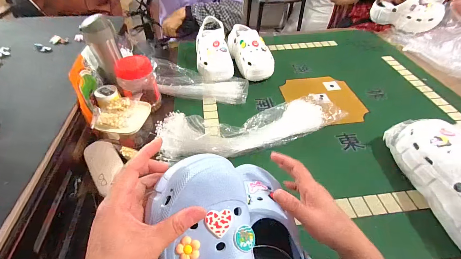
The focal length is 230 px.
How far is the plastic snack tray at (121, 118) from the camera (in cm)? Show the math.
Edges: (94, 111), (147, 118)
Real span ~ 12.5 cm
Apparent span = sqrt((147 - 94)**2 + (118 - 111)**2) = 53 px
Distance = focal length * real span / apparent span = 230 * 12.5 / 53 = 54.2 cm
